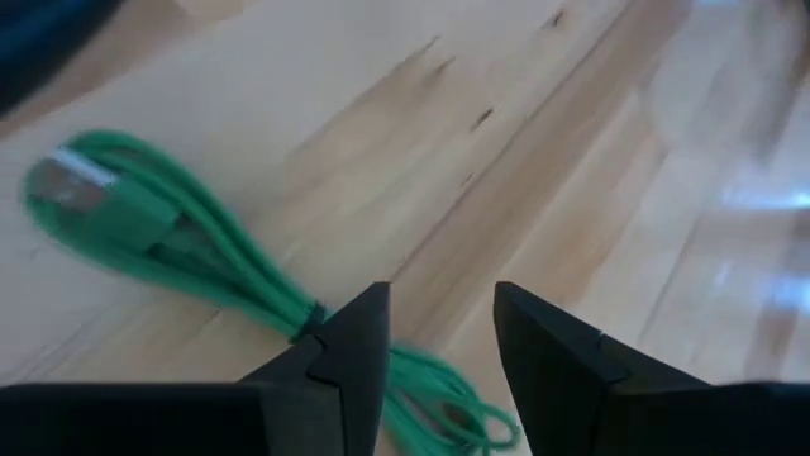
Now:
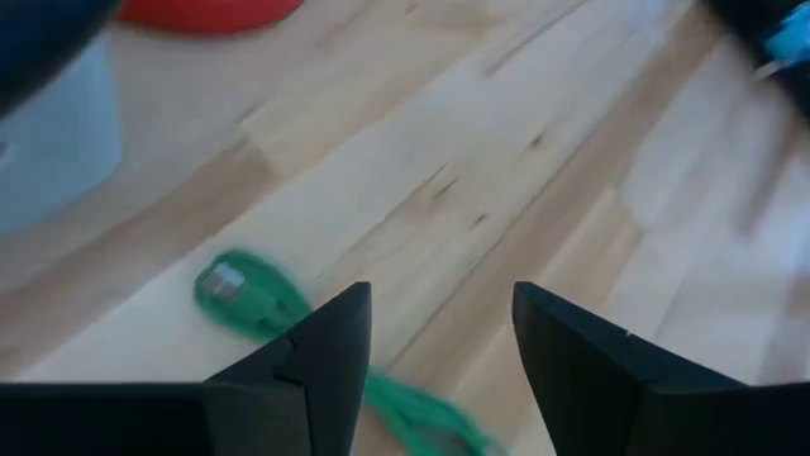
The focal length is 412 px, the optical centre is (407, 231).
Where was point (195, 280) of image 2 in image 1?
[27, 177]
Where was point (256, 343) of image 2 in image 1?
[146, 286]
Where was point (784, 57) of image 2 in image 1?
out of view
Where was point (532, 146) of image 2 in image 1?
[551, 24]
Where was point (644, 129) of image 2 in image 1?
[674, 24]
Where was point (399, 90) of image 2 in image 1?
out of view
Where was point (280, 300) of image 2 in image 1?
[186, 218]
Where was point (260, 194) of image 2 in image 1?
[145, 41]
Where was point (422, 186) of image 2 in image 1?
[407, 60]
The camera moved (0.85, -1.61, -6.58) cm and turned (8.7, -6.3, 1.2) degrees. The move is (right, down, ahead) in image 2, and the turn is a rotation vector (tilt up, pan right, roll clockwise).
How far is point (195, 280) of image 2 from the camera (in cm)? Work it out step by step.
Same point in image 1: (27, 177)
Lens distortion: small
With the camera's turn undone = (27, 177) rotated by (-8.7, 6.3, -1.2) degrees = (105, 249)
Parallax in x = 105 − 195 = -90 px
Pixels from centre = 105 − 407 = -302 px
Depth = (focal length × move right − pixels from centre × move ahead) / parallax = (412 × 0.85 − (-302) × (-6.58)) / (-90) = (350.2 − 1987.16) / (-90) = -1636.96 / (-90) = 18.2 cm
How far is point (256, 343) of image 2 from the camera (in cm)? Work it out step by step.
Same point in image 1: (146, 286)
Lens distortion: small
With the camera's turn undone = (146, 286) rotated by (-8.7, 6.3, -1.2) degrees = (200, 351)
Parallax in x = 200 − 256 = -56 px
Pixels from centre = 200 − 407 = -207 px
Depth = (focal length × move right − pixels from centre × move ahead) / parallax = (412 × 0.85 − (-207) × (-6.58)) / (-56) = (350.2 − 1362.06) / (-56) = -1011.86 / (-56) = 18.1 cm
